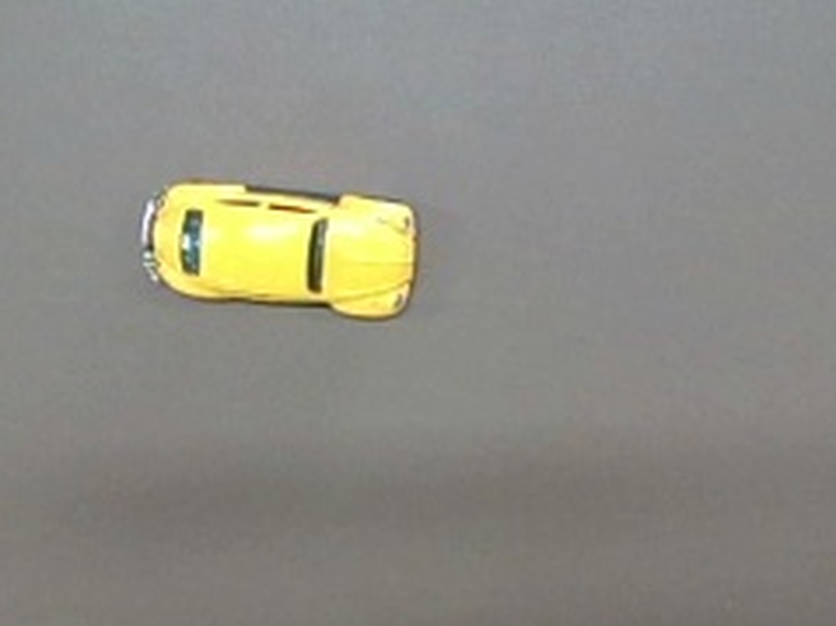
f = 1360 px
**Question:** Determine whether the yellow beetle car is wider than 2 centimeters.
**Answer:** yes

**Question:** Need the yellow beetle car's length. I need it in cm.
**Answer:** 11.0 centimeters

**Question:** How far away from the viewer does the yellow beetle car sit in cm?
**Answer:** 52.7 centimeters

